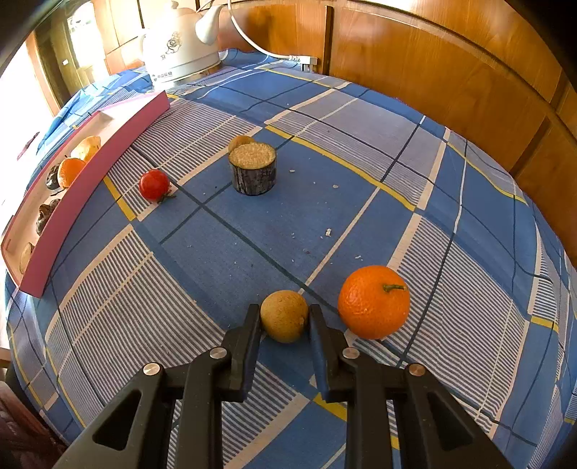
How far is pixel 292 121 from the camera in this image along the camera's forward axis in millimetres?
206

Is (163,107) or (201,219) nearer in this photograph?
(201,219)

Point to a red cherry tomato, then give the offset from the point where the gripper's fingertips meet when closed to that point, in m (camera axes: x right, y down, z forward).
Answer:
(154, 185), offset (-0.100, -0.087, 0.014)

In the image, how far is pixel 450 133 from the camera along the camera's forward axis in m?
0.212

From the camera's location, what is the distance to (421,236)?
5.67 inches

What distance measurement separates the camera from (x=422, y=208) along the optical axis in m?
0.156

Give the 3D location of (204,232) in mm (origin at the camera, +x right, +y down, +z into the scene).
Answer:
(-54, -13, 144)

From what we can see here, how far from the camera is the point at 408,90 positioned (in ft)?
0.797

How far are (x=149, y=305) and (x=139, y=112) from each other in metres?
0.228

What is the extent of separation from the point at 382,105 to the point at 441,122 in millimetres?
121

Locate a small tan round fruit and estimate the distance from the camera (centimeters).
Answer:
(284,316), 9.9 centimeters

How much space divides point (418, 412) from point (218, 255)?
0.132m

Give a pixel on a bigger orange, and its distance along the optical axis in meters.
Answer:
[373, 302], 0.095 meters

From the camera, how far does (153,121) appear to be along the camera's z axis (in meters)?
0.217

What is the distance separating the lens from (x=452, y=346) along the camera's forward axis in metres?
0.107

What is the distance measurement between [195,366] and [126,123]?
25.9 centimetres

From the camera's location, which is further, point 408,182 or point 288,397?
point 408,182

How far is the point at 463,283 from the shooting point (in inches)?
5.00

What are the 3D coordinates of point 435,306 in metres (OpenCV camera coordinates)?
(0.102, 0.037, 0.121)

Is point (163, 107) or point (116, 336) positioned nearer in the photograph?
point (116, 336)

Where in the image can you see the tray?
(97, 173)
